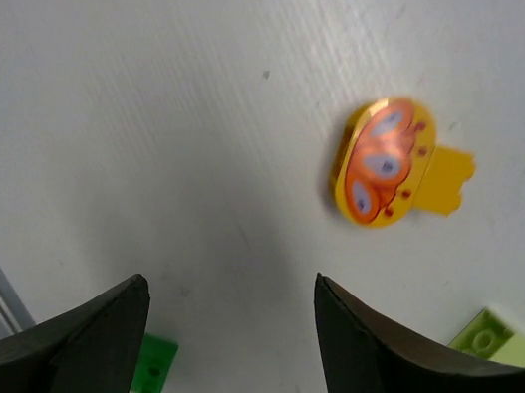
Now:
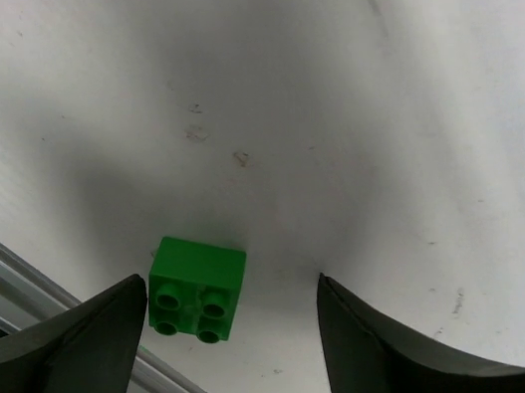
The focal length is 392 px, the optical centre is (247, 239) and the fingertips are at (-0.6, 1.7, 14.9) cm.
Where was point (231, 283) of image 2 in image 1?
[167, 359]
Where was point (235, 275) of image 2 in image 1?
[170, 355]
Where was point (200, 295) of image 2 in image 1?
[147, 362]
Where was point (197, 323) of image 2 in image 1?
[142, 382]
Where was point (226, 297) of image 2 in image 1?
[162, 366]
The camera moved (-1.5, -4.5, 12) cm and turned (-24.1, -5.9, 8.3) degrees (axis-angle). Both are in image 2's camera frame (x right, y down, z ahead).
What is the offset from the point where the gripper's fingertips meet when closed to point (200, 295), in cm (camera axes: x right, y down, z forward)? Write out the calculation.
In image 1: (147, 362)
Lens distortion: small
Without the rotation = (147, 362) rotated by (24.1, 5.9, -8.3) degrees = (199, 202)
Disparity in y = 202 − 295 = -93 px
Pixels from centre = 202 − 239 = -37 px
Depth = (focal length × move down − pixels from centre × move ahead) / disparity = (392 × (-4.5) − (-37) × 12) / (-93) = (-1764 − (-444)) / (-93) = -1320 / (-93) = 14.2 cm
Right of the camera = (x − centre x) × depth / focal length = (200 − 247) × 14.2 / 392 = -1.7 cm
Down from the camera = (y − centre y) × depth / focal length = (295 − 239) × 14.2 / 392 = 2.0 cm
Offset = (right, down, depth) − fingertips = (-1.7, 2.0, 14.2) − (-0.6, 1.7, 14.9) = (-1.1, 0.3, -0.7) cm
If I closed now, would that point be between the fingertips? yes
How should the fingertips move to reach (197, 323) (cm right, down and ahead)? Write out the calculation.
In image 1: (142, 382)
Lens distortion: small
Without the rotation = (142, 382) rotated by (24.1, 5.9, -8.3) degrees = (198, 220)
Disparity in y = 220 − 323 = -103 px
Pixels from centre = 220 − 239 = -19 px
Depth = (focal length × move down − pixels from centre × move ahead) / disparity = (392 × (-4.5) − (-19) × 12) / (-103) = (-1764 − (-228)) / (-103) = -1536 / (-103) = 14.9 cm
Right of the camera = (x − centre x) × depth / focal length = (197 − 247) × 14.9 / 392 = -1.9 cm
Down from the camera = (y − centre y) × depth / focal length = (323 − 239) × 14.9 / 392 = 3.2 cm
Offset = (right, down, depth) − fingertips = (-1.9, 3.2, 14.9) − (-0.6, 1.7, 14.9) = (-1.3, 1.5, 0.0) cm
If I closed now, would that point be between the fingertips? yes
